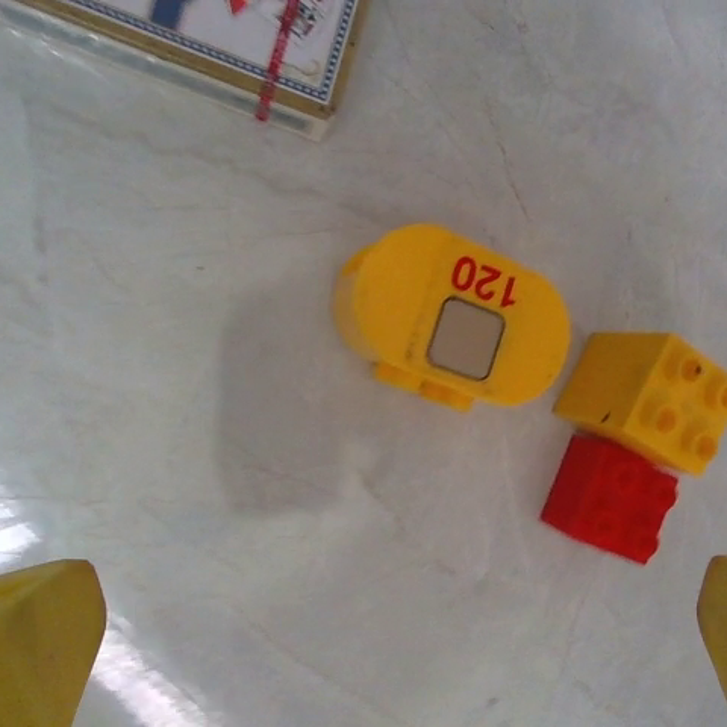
Operator: Suppose the lens faces north horizontally: is the yellow brick at (648, 397) more to the west or east of the image centre?
Robot: East.
Operator: If grasping right here misses the yellow brick at (648, 397), should the retry be further to the right or left in the camera view?
Robot: Right.
